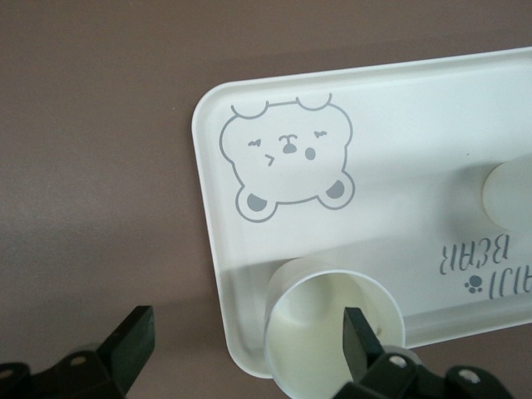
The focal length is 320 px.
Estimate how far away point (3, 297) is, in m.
0.230
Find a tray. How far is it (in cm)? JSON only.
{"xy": [357, 168], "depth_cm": 25.2}
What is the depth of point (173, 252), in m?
0.241
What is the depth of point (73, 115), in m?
0.231
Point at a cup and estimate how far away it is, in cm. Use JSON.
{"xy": [507, 191], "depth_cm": 24.8}
